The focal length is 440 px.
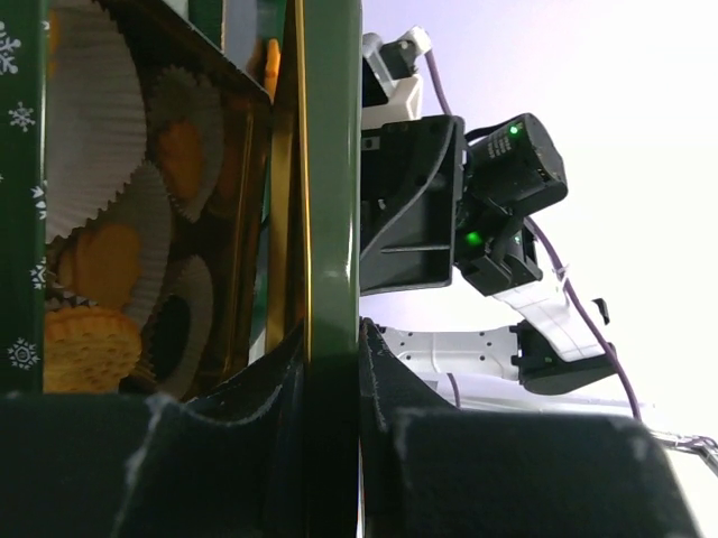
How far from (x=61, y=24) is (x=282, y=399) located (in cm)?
13.2

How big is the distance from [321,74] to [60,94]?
9.7cm

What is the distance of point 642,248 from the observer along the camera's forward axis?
0.886m

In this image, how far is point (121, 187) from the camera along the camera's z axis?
5.48 inches

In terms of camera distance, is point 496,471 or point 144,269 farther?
point 144,269

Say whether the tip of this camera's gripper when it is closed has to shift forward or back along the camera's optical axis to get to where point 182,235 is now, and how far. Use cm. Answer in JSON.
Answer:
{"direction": "forward", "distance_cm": 7.2}

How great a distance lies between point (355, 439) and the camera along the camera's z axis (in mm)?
107

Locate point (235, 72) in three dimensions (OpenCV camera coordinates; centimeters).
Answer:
(-5.6, -9.1, 19.8)

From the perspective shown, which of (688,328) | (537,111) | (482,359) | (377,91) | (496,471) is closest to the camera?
(496,471)

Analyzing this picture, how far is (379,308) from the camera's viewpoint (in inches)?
38.97

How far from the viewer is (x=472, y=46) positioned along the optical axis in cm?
77.7

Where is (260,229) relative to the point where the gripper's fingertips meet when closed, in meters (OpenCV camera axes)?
(-0.053, -0.044, 0.120)

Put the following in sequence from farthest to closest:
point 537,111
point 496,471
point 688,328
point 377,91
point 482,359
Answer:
point 688,328 → point 537,111 → point 482,359 → point 377,91 → point 496,471

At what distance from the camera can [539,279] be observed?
0.414 meters

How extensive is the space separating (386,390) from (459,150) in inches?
8.38

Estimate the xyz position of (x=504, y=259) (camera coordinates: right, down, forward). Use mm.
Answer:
(128, -11, 383)

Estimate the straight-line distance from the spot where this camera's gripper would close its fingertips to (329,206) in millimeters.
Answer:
57

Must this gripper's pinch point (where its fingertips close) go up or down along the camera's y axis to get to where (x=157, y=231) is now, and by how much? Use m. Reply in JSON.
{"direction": "up", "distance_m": 0.035}

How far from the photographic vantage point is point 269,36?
384 mm

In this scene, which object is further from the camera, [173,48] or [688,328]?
[688,328]

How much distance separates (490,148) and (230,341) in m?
0.227

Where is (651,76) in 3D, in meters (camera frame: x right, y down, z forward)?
(0.522, -0.347, 0.771)

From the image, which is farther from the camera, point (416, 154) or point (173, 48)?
point (416, 154)

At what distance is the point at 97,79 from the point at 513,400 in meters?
0.854

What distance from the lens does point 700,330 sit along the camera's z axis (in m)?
0.944

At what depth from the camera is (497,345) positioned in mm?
589
